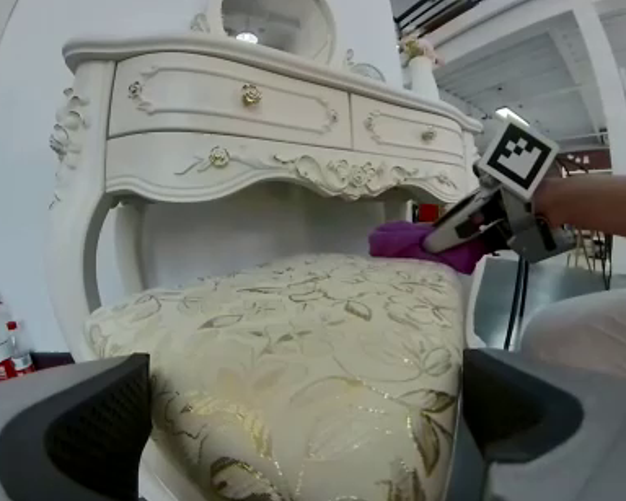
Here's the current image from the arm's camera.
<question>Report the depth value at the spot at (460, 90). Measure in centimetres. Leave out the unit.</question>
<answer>334.6</answer>
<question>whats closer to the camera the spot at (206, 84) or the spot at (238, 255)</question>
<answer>spot at (206, 84)</answer>
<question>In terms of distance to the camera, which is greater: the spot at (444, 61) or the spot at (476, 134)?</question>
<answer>spot at (444, 61)</answer>
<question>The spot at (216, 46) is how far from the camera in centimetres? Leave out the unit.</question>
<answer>28.0</answer>
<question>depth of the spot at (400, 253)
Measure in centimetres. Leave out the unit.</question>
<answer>31.9</answer>
